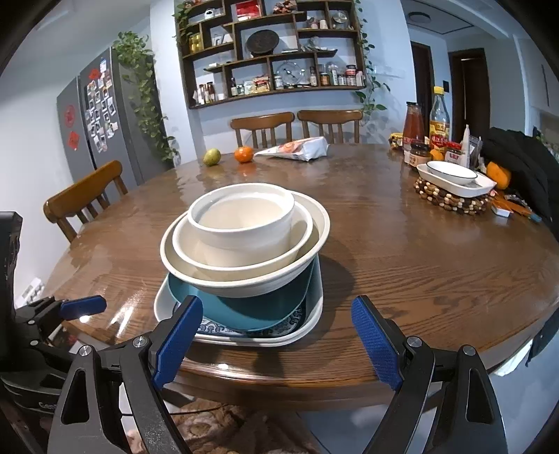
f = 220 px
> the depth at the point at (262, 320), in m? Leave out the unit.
0.160
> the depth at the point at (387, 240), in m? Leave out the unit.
0.242
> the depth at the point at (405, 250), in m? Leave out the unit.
0.220
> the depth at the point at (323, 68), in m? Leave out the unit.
1.099
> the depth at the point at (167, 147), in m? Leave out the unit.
1.415
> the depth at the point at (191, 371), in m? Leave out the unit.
0.137
